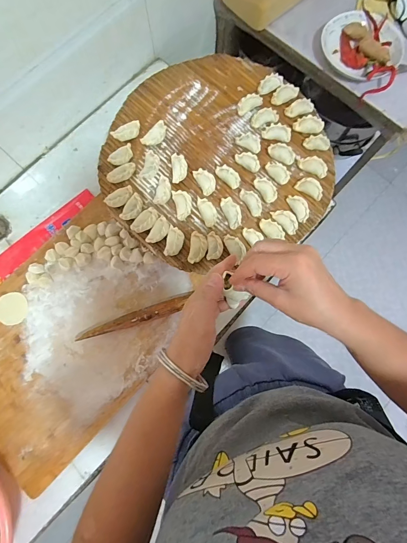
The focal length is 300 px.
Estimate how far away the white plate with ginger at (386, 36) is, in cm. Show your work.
Opposite edges: (320, 46), (404, 46)
True size ≈ 20.4 cm
Apparent size = 404 − 320 = 84 px
Distance from the camera = focal length × true size ÷ apparent size = 300 × 20.4 ÷ 84 = 72.9 cm
